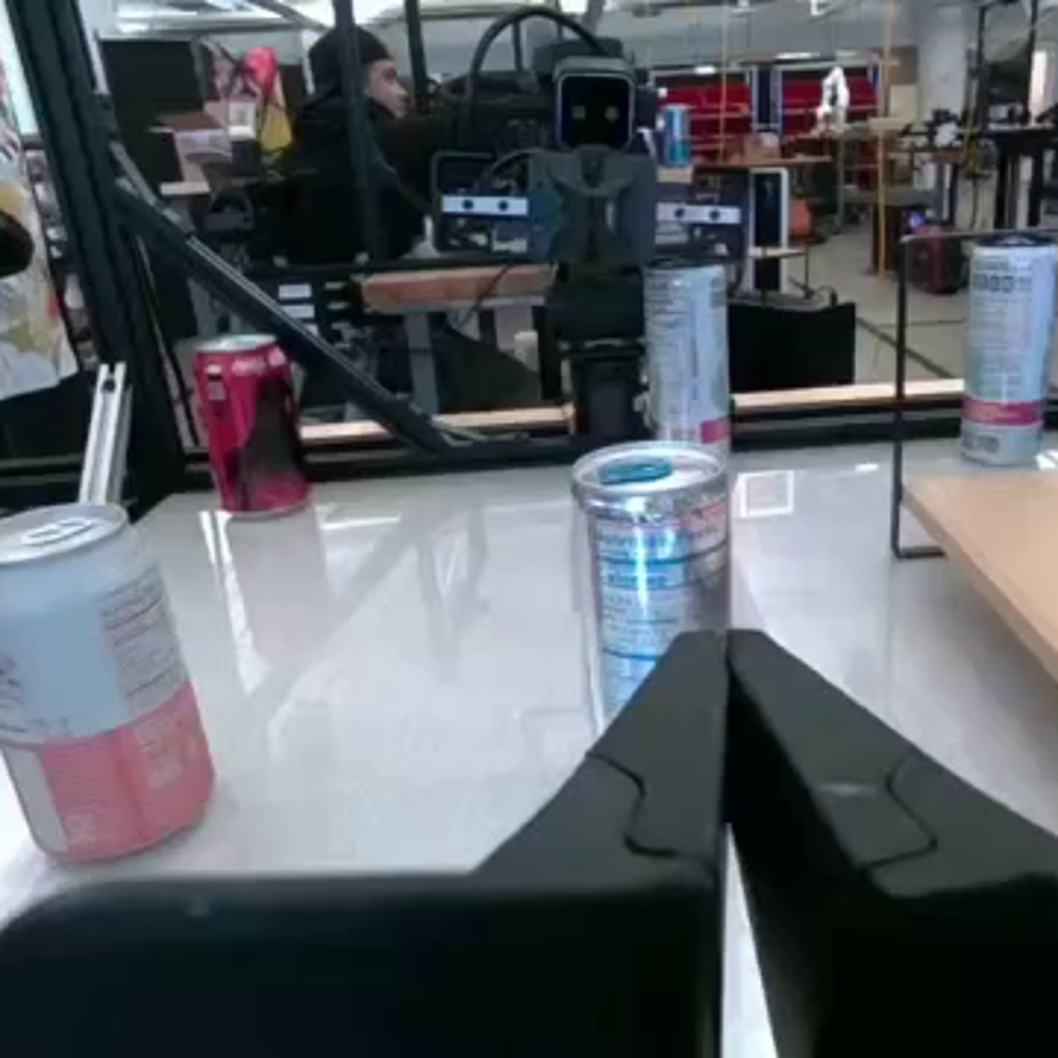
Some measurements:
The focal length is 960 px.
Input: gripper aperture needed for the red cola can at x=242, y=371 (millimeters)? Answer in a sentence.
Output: The red cola can at x=242, y=371 has a width of 61 millimetres.
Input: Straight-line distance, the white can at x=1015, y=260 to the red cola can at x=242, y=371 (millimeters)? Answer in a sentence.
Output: Going straight from the white can at x=1015, y=260 to the red cola can at x=242, y=371 covers 519 millimetres.
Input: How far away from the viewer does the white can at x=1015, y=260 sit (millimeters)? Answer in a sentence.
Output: The distance between the lens and the white can at x=1015, y=260 is 621 millimetres.
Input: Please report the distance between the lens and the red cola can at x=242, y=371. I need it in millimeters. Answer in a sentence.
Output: The range from the camera to the red cola can at x=242, y=371 is 647 millimetres.
